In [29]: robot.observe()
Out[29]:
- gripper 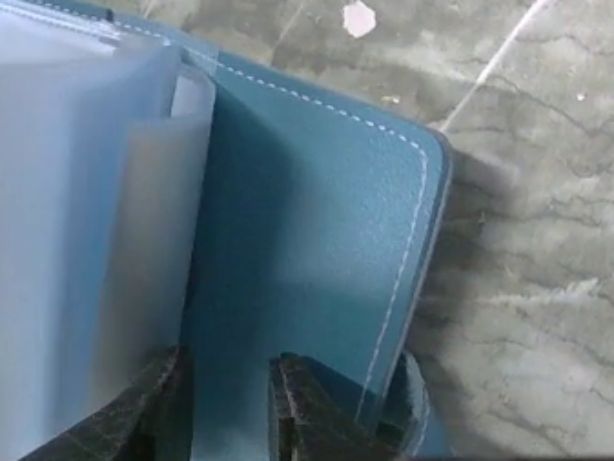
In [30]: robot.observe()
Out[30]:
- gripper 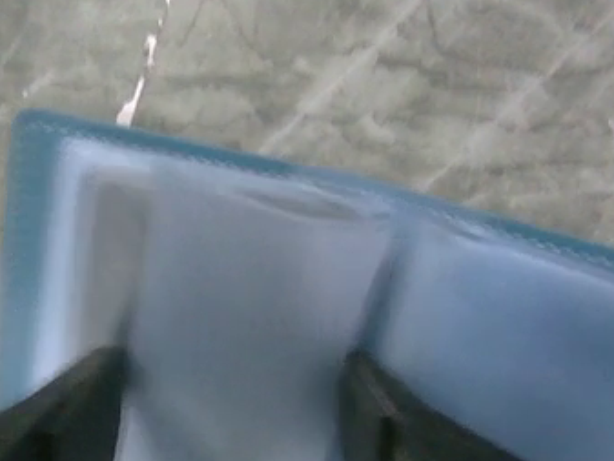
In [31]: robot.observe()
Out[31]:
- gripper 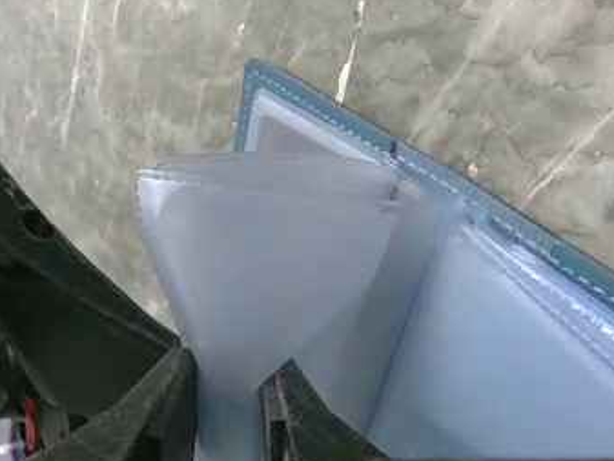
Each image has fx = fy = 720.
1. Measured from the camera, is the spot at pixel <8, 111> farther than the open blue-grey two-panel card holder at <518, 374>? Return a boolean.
true
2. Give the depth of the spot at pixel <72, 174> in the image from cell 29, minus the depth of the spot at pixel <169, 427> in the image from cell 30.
-4.3 centimeters
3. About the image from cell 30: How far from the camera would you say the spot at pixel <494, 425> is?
roughly 14.9 centimeters
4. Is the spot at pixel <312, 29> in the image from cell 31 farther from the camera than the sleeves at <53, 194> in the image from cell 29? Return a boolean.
true
